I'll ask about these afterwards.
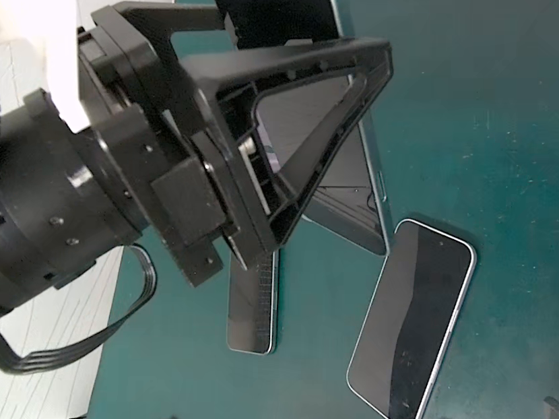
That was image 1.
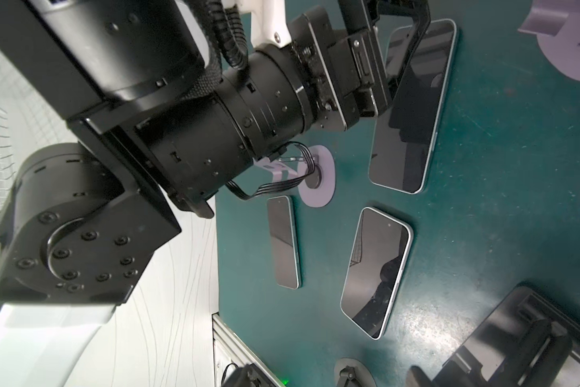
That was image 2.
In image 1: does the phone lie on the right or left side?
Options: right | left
right
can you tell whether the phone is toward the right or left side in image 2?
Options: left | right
right
